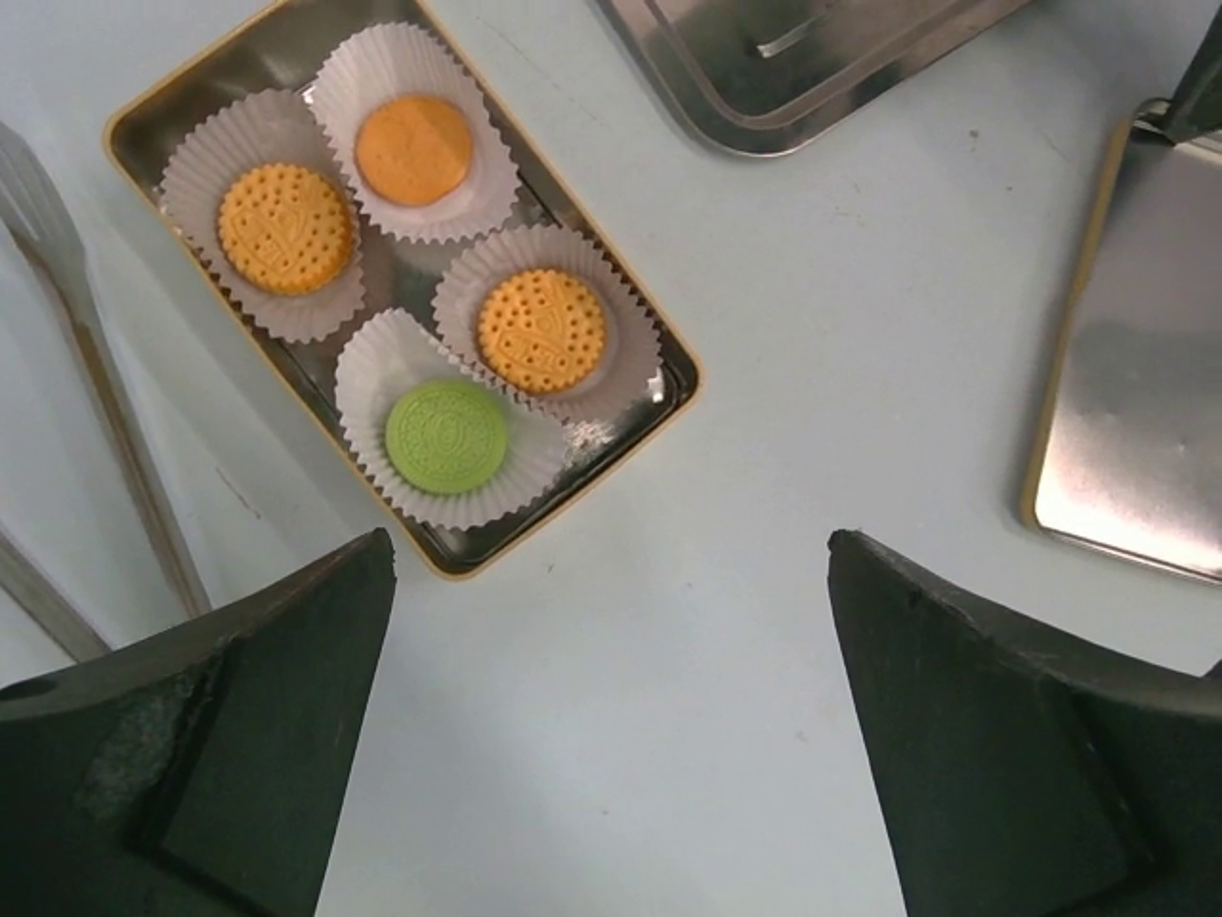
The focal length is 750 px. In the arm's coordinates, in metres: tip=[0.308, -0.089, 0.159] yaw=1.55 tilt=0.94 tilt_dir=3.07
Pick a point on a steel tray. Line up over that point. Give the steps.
Steel tray: pixel (273, 52)
Spot straight below the gripper: (587, 530)
Gap right in the picture ≈ -0.111 m
Gap up in the picture ≈ 0.169 m
Picture right, in the arm's axes = (cos(yaw), sin(yaw)) = (cos(1.55), sin(1.55)) = (0.021, 1.000)
Picture up, in the arm's axes = (-sin(yaw), cos(yaw)) = (-1.000, 0.021)
Move = gap right * picture right + gap up * picture up = -0.111 * (0.021, 1.000) + 0.169 * (-1.000, 0.021) = (-0.171, -0.107) m
Target = tip + move = (0.308, -0.089) + (-0.171, -0.107) = (0.137, -0.196) m
Distance to move = sqrt((-0.171)^2 + (-0.107)^2) = 0.202 m
Lined up to begin with (within 0.02 m)? 0.202 >= 0.02, so no
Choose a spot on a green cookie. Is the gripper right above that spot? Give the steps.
Green cookie: pixel (447, 434)
Spot straight below the gripper: (587, 530)
Gap right in the picture ≈ -0.053 m
Gap up in the picture ≈ 0.037 m
Picture right, in the arm's axes = (cos(yaw), sin(yaw)) = (cos(1.55), sin(1.55)) = (0.021, 1.000)
Picture up, in the arm's axes = (-sin(yaw), cos(yaw)) = (-1.000, 0.021)
Move = gap right * picture right + gap up * picture up = -0.053 * (0.021, 1.000) + 0.037 * (-1.000, 0.021) = (-0.038, -0.052) m
Target = tip + move = (0.308, -0.089) + (-0.038, -0.052) = (0.270, -0.141) m
Distance to move = sqrt((-0.038)^2 + (-0.052)^2) = 0.064 m
Lined up (within 0.02 m)? 0.064 >= 0.02, so no
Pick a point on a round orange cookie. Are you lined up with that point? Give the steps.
Round orange cookie: pixel (541, 319)
Spot straight below the gripper: (587, 530)
Gap right in the picture ≈ -0.018 m
Gap up in the picture ≈ 0.081 m
Picture right, in the arm's axes = (cos(yaw), sin(yaw)) = (cos(1.55), sin(1.55)) = (0.021, 1.000)
Picture up, in the arm's axes = (-sin(yaw), cos(yaw)) = (-1.000, 0.021)
Move = gap right * picture right + gap up * picture up = -0.018 * (0.021, 1.000) + 0.081 * (-1.000, 0.021) = (-0.081, -0.016) m
Target = tip + move = (0.308, -0.089) + (-0.081, -0.016) = (0.227, -0.105) m
Distance to move = sqrt((-0.081)^2 + (-0.016)^2) = 0.083 m
Lined up (within 0.02 m)? 0.083 >= 0.02, so no
